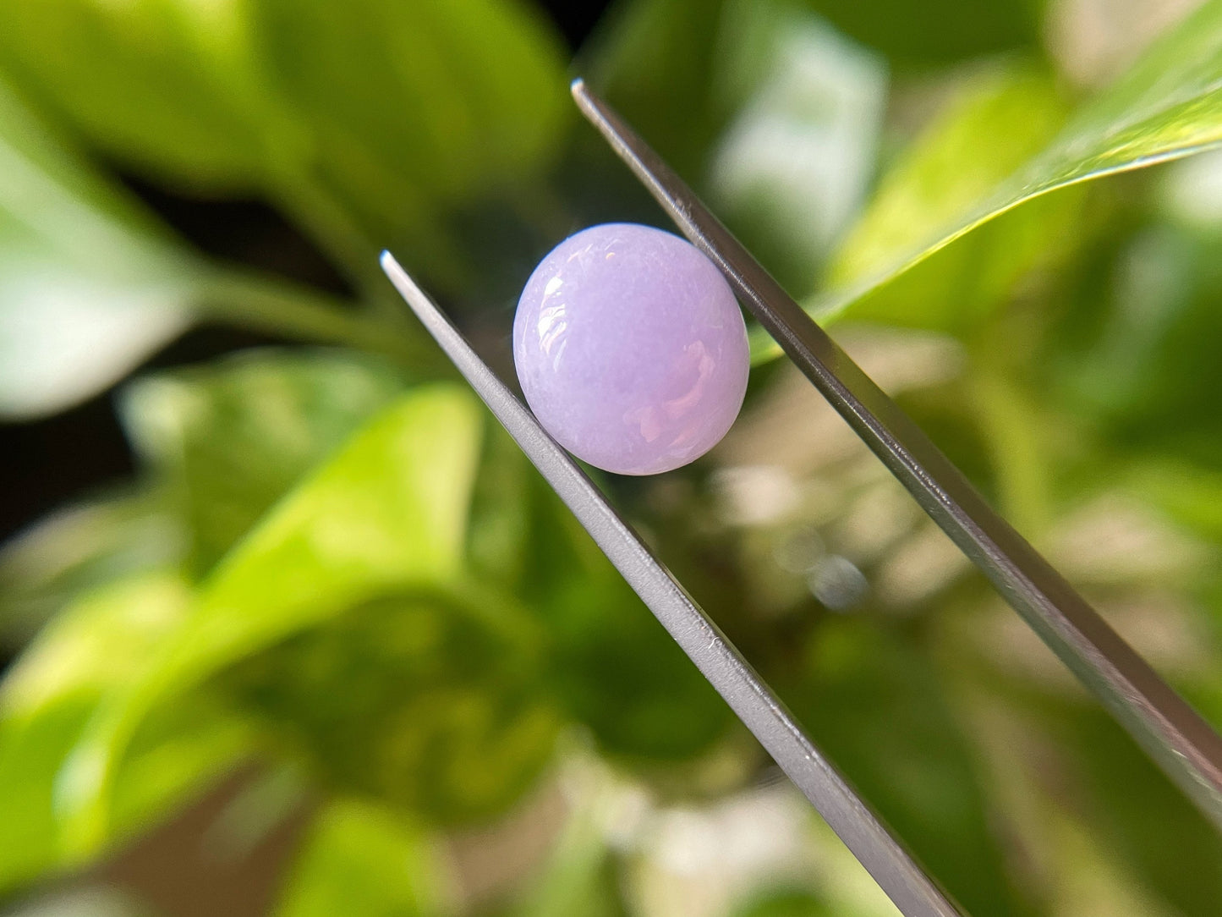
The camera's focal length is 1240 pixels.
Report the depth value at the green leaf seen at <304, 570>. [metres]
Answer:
about 0.129 metres
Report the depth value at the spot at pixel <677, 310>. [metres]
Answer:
about 0.094 metres
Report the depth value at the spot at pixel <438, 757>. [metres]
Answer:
about 0.176 metres
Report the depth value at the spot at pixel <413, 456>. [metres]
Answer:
about 0.141 metres
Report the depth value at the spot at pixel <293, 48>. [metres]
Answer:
about 0.175 metres
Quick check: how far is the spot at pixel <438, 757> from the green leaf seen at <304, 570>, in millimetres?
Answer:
about 56 millimetres
